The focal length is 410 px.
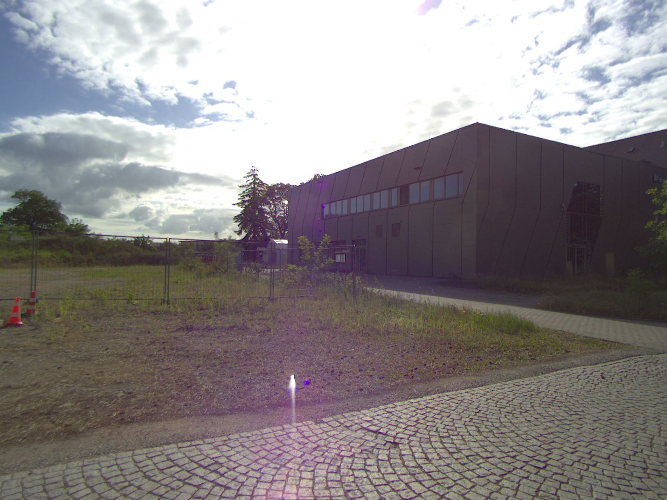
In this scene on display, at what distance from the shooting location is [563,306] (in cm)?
1296

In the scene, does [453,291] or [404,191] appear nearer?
[453,291]

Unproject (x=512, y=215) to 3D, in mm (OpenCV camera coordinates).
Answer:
(12418, -2303, 29055)

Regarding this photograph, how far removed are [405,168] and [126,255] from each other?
48209 mm

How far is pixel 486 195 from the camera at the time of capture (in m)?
27.8

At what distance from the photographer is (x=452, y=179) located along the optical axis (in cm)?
3220

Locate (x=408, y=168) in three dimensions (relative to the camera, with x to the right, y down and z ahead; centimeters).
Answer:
(592, -620, 3282)

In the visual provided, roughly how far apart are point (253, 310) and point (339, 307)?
8.20ft

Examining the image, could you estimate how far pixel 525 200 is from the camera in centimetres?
2988

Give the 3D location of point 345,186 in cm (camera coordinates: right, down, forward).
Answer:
(121, -600, 4069)

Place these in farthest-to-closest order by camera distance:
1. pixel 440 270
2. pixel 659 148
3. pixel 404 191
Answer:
pixel 659 148
pixel 404 191
pixel 440 270

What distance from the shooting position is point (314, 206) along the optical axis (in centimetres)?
4621

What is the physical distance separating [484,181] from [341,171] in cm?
1739

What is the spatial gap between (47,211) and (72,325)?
81.7 meters

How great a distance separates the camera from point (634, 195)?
3770cm

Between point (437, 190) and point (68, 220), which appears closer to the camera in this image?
point (437, 190)

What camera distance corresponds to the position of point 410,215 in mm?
32373

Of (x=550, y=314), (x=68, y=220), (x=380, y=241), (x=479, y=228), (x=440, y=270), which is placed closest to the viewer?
(x=550, y=314)

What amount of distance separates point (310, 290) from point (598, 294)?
31.2 ft

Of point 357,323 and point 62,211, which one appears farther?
point 62,211

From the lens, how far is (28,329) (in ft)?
23.2

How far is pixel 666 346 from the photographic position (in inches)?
301

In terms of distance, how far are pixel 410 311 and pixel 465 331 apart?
222 centimetres
